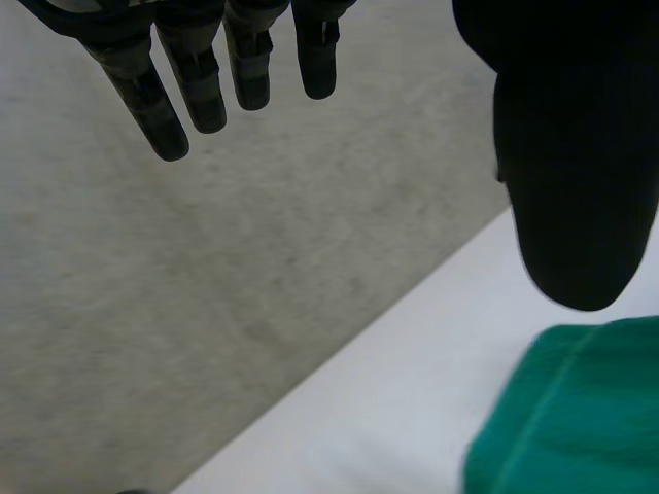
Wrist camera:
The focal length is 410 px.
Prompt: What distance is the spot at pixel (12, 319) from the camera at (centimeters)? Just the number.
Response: 49.6

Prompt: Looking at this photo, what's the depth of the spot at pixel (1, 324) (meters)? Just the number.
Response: 0.490

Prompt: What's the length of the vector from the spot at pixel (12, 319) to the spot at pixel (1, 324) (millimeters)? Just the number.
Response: 12

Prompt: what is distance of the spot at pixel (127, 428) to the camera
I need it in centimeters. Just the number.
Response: 53.1

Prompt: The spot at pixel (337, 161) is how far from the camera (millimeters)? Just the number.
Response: 712

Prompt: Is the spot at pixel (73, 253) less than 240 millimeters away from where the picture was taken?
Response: no

